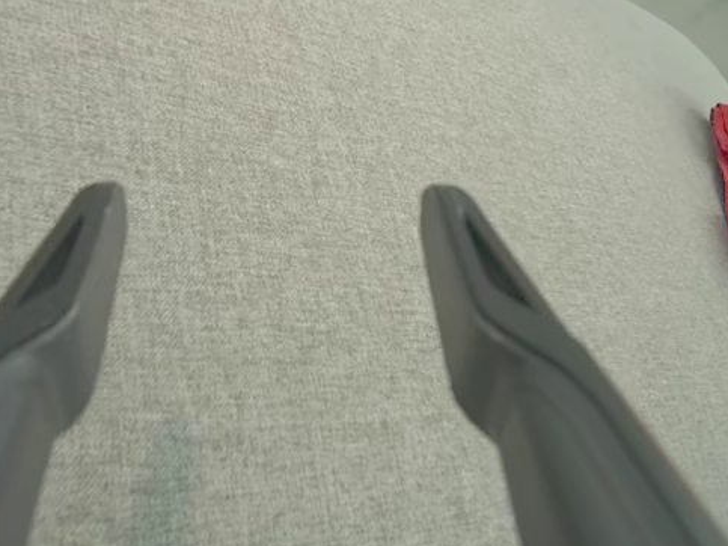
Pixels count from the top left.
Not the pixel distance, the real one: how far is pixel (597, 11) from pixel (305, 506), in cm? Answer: The distance of pixel (597, 11) from pixel (305, 506) is about 42.9cm.
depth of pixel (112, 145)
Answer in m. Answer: Pixel (112, 145) lies at roughly 0.166m from the camera.
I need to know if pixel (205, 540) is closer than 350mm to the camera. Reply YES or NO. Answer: YES.
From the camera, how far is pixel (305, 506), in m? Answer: The range from the camera to pixel (305, 506) is 0.168m.
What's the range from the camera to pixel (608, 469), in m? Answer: From the viewpoint of this photo, pixel (608, 469) is 0.072m away.
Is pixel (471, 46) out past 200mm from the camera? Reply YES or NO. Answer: YES.
